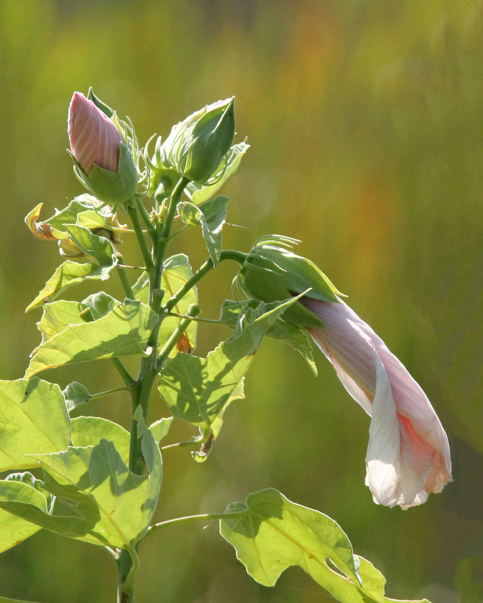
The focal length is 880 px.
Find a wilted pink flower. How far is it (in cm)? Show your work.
Location: (389, 409)
Edges: (333, 303), (427, 496)
Apparent size = sqrt((427 - 333)**2 + (496 - 303)**2) = 215 px
Physical size ~ 7.5 cm
Depth = focal length * physical size / apparent size = 880 * 7.5 / 215 = 30.7 cm
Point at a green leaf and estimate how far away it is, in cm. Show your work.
Location: (217, 369)
Edges: (172, 413), (302, 293)
Apparent size = sqrt((302 - 172)**2 + (413 - 293)**2) = 177 px
Physical size ~ 5.9 cm
Depth = focal length * physical size / apparent size = 880 * 5.9 / 177 = 29.3 cm
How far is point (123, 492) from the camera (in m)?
0.272
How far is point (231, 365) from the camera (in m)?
0.291
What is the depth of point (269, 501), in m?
0.320
